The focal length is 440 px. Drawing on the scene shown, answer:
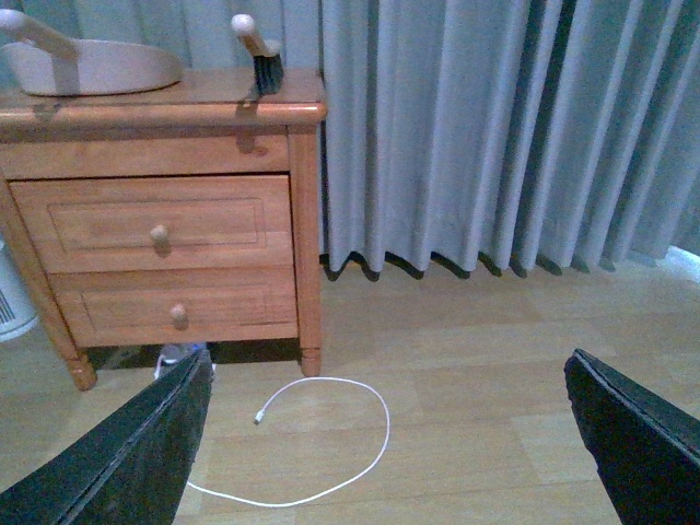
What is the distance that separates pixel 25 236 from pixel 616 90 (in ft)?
3.568

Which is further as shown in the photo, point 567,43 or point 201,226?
point 567,43

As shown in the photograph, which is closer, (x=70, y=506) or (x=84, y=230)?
(x=70, y=506)

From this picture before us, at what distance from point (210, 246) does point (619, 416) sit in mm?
643

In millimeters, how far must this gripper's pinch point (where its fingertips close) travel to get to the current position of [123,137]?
593

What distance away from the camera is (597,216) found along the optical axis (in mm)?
1013

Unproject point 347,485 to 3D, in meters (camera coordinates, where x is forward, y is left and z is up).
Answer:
(0.663, 0.004, -0.333)

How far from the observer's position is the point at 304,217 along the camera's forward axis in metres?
0.642

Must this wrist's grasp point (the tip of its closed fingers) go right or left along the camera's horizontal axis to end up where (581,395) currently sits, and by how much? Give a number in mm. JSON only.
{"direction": "right", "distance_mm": 43}

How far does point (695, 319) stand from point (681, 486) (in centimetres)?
122.7

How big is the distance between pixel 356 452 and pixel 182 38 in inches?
31.44

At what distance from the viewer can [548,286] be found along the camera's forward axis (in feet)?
3.725

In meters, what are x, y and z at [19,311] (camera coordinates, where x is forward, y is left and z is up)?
(0.900, 0.691, -0.091)

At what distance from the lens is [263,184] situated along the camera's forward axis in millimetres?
621

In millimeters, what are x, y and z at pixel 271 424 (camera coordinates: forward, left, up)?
(754, 136, -273)

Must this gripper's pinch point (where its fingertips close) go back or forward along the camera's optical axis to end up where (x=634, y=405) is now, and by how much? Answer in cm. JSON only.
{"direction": "back", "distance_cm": 2.1}

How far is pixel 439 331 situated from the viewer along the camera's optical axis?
98.9 centimetres

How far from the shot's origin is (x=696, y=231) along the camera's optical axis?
1039mm

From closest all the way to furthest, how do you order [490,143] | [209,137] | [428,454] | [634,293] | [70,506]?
[70,506]
[209,137]
[428,454]
[490,143]
[634,293]

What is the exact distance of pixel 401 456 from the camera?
711 millimetres

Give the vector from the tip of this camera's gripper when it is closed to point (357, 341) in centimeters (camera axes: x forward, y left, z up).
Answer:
(86.1, -0.8, -14.1)

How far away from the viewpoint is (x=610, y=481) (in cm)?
8.6

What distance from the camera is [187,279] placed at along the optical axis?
68.3 cm

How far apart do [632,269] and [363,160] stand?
0.818m

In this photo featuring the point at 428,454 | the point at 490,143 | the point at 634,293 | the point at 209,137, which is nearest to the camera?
the point at 209,137

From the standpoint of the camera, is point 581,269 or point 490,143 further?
point 581,269

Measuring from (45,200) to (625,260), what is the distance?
1315mm
